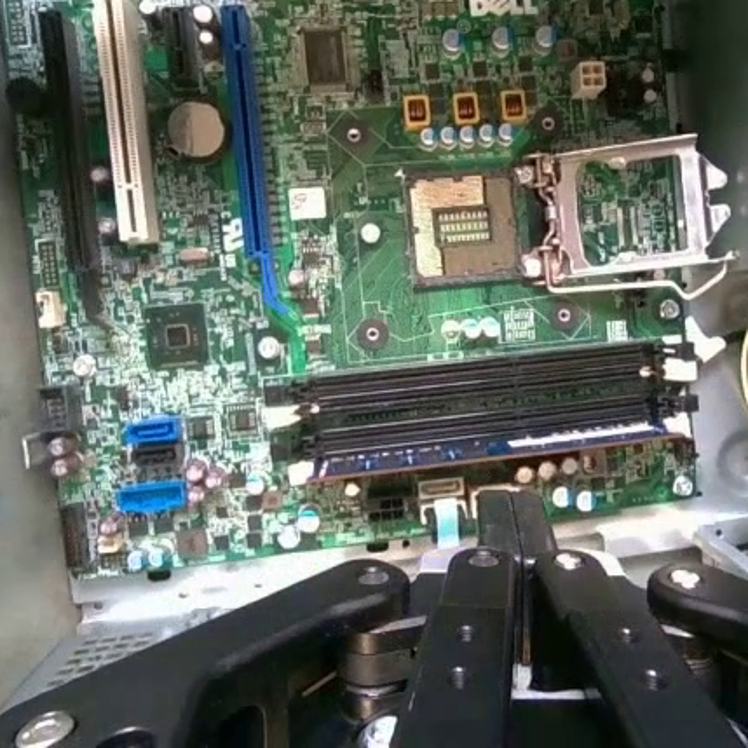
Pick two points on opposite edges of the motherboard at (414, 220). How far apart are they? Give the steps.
Actual size ≈ 24.5 cm
Edge pixels: (29, 246), (707, 201)
Size in pixels = √((707 - 29)² + (246 - 201)²) = 679 px
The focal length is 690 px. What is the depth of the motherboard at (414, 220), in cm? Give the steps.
Distance = focal length · actual size / size in pixels = 690 · 24.5 / 679 = 24.9 cm
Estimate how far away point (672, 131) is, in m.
0.271
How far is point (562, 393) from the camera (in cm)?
26.7
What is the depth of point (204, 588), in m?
0.266
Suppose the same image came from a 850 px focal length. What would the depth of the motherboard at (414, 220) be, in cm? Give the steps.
Distance = focal length · actual size / size in pixels = 850 · 24.5 / 679 = 30.7 cm
